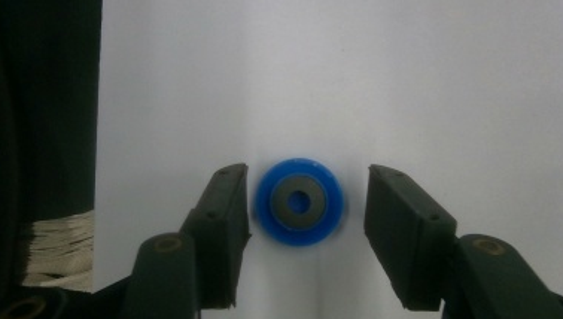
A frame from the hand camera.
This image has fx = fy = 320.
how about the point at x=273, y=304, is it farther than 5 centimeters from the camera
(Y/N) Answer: Y
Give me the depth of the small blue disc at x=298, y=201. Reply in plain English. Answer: Its depth is about 11.4 centimeters.
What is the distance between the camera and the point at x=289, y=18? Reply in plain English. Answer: It's 12.2 centimeters away.
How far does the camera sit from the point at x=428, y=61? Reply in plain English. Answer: That's 12.1 centimeters.
